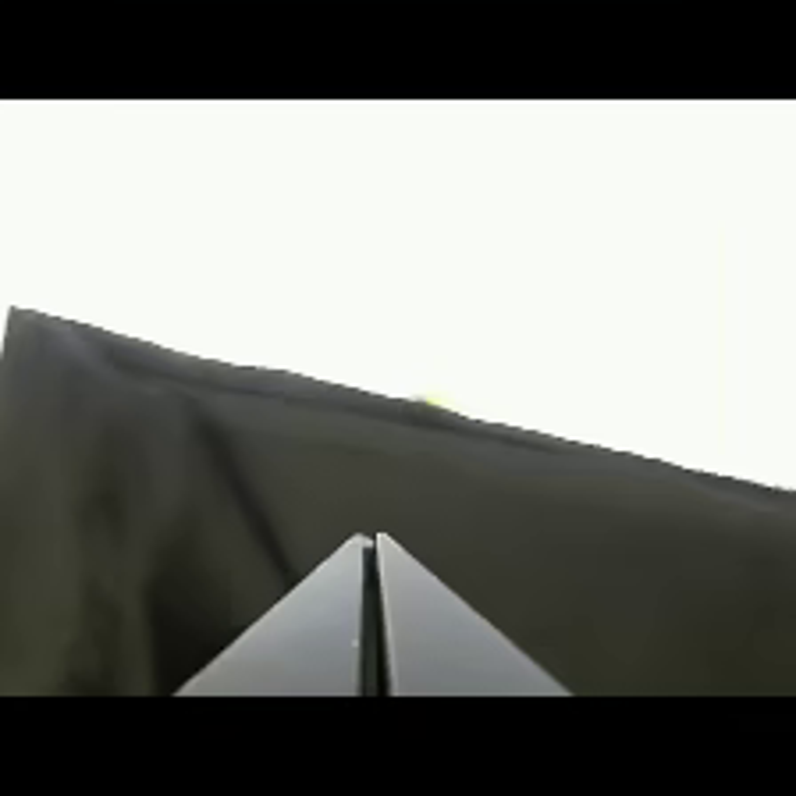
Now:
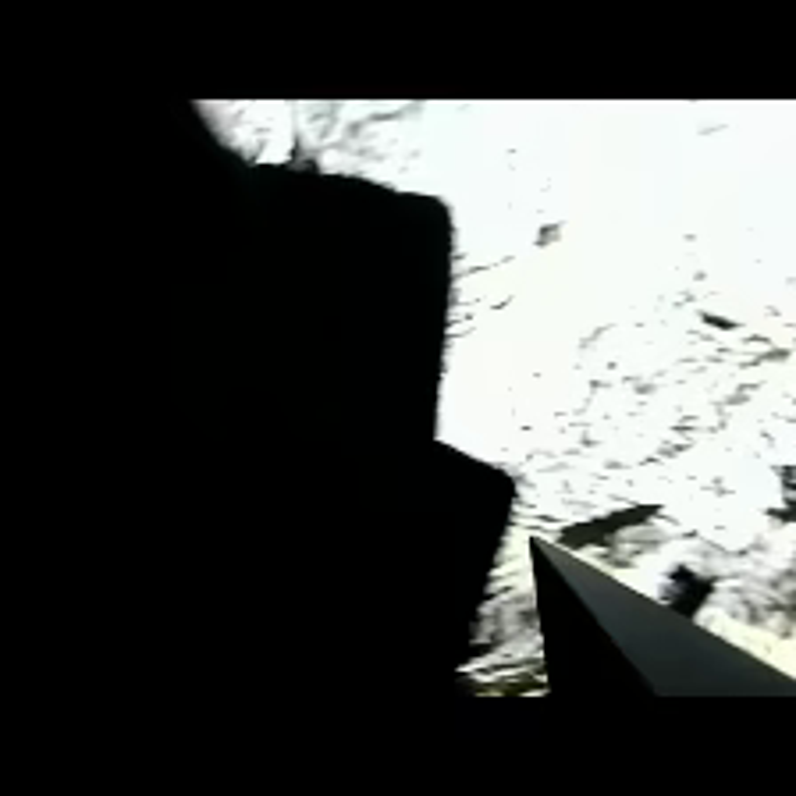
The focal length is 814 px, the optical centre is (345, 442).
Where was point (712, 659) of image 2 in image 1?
on the gripper
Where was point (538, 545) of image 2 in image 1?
on the gripper
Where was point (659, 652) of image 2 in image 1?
on the gripper
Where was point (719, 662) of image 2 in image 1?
on the gripper
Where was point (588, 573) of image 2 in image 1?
on the gripper
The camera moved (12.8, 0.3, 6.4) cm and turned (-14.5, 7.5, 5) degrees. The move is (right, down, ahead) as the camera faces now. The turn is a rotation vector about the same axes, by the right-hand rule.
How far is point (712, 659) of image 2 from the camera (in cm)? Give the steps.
In image 1: it moves with the camera, so can't triangulate
Depth by eye ~ 10.3 cm
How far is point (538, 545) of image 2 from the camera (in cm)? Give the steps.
In image 1: it moves with the camera, so can't triangulate
Depth by eye ~ 15.2 cm
